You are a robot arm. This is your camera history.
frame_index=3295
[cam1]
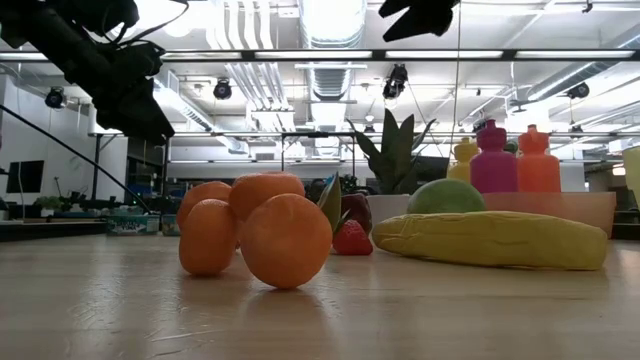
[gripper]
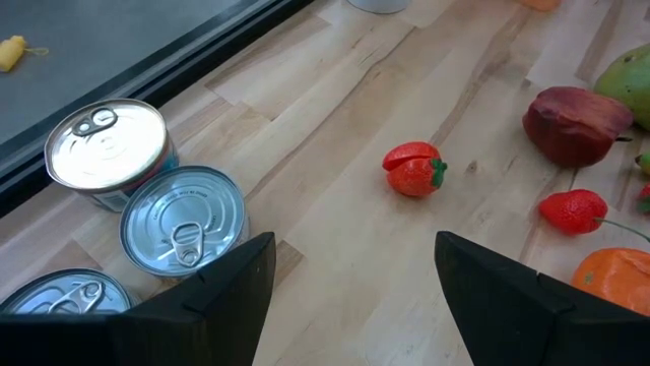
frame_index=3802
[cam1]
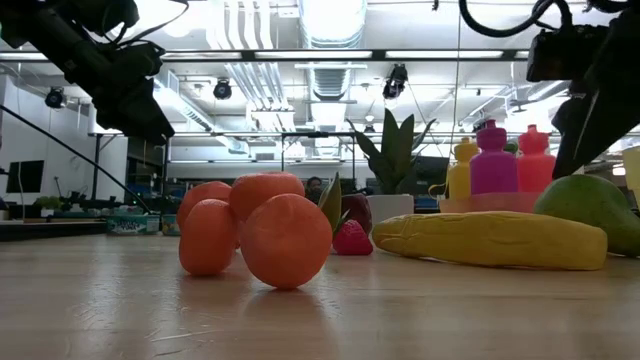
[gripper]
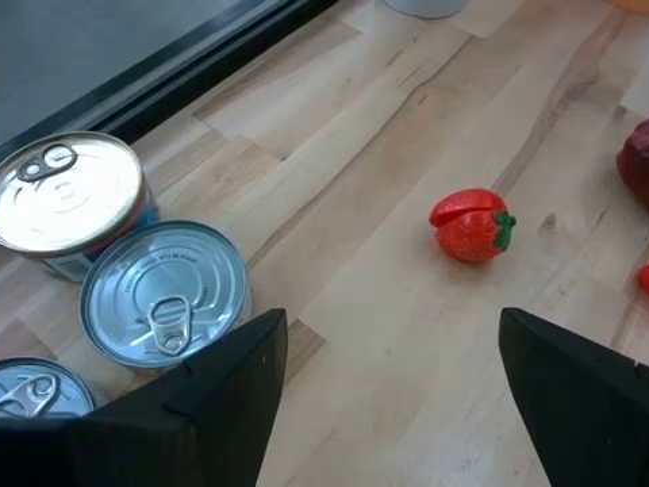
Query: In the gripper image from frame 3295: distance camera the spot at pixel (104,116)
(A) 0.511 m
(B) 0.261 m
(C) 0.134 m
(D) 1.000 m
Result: (B)
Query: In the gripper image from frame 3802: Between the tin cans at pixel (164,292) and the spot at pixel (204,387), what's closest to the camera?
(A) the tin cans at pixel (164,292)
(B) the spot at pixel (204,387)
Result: (B)
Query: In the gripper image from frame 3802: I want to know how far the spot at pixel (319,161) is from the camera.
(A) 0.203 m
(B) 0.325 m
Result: (B)
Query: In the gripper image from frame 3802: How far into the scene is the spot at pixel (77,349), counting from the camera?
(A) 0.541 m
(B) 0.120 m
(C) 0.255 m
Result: (C)
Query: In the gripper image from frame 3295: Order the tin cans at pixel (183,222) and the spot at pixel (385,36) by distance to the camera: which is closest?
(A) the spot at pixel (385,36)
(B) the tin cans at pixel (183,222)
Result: (B)
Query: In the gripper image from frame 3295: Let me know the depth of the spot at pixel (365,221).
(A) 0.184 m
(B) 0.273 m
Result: (B)
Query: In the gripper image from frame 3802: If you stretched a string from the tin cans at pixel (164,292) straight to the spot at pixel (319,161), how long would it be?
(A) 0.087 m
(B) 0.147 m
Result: (B)
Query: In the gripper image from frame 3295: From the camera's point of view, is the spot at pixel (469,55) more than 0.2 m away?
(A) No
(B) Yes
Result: (B)
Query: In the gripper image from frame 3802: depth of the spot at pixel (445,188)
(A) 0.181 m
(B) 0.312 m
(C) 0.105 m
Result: (B)
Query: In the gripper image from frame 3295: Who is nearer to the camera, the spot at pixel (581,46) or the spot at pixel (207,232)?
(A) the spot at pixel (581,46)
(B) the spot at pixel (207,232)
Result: (B)
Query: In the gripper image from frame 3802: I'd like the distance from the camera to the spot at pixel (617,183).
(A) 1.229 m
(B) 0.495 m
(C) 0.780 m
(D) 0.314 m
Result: (D)
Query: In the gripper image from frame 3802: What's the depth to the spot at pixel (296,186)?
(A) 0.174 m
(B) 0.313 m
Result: (B)
